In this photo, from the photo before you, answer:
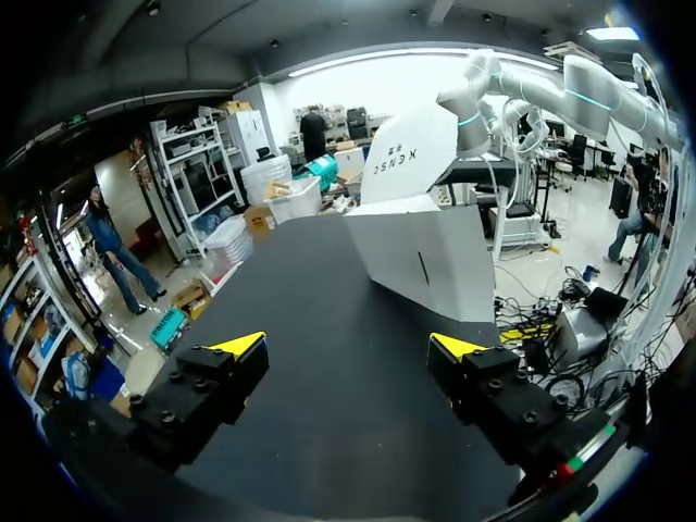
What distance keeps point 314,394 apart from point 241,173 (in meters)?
2.095

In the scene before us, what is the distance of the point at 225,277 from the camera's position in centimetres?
161.3

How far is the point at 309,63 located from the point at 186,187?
3.487 m

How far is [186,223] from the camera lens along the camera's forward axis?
2381mm

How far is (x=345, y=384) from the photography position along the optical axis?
0.996 feet

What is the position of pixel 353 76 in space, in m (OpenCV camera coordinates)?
(0.086, -3.775, 3.773)

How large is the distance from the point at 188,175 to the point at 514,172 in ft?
11.529

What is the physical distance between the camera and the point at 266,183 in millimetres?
1880

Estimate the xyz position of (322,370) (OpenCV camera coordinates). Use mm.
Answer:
(-44, 183, 331)

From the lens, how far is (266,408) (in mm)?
280

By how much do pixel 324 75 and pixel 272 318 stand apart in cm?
529.5

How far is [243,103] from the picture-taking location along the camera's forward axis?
3.463 metres

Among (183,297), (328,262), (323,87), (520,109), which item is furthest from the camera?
(323,87)

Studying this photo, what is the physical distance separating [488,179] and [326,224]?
1056mm

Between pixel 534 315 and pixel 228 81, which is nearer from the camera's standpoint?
pixel 534 315

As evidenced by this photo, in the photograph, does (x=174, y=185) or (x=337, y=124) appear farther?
(x=337, y=124)

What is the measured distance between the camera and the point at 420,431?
0.218 m

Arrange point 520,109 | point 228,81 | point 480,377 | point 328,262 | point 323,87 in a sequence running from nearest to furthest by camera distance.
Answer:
point 480,377
point 328,262
point 520,109
point 228,81
point 323,87

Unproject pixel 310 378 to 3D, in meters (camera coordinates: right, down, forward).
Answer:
(-0.062, 0.194, 0.320)

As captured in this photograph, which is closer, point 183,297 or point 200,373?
point 200,373

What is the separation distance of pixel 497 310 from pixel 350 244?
109.1cm

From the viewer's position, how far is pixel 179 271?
258.8 cm

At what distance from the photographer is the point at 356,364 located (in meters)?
0.330
